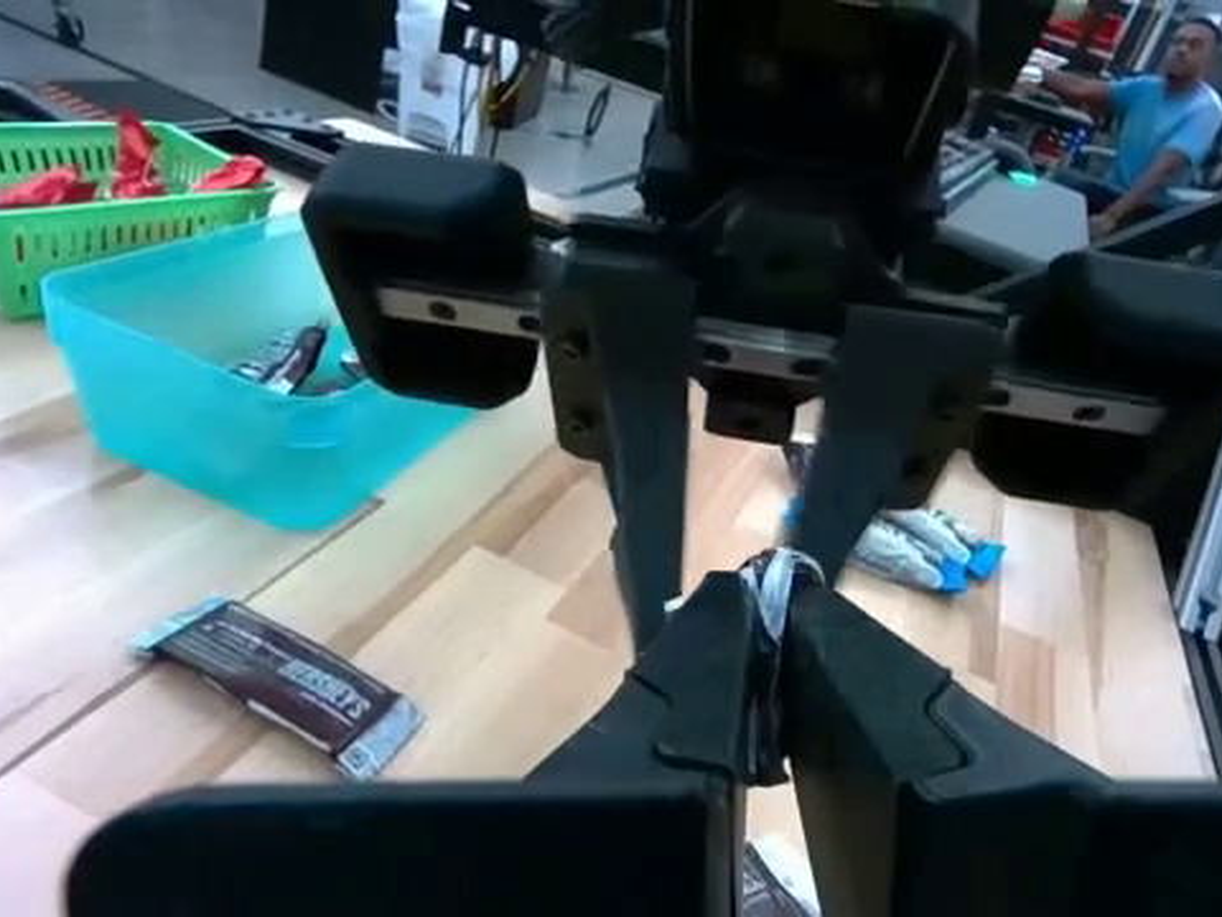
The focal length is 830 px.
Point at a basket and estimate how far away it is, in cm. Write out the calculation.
Location: (169, 309)
Edges: (131, 256), (357, 508)
Span in pixels = √((357 - 131)² + (508 - 256)²) = 338 px
True span ≈ 13.6 cm
Distance from the camera = focal length · true span / span in pixels = 830 · 13.6 / 338 = 33.4 cm
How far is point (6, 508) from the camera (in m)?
0.289
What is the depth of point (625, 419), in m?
0.152
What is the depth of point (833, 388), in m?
0.154
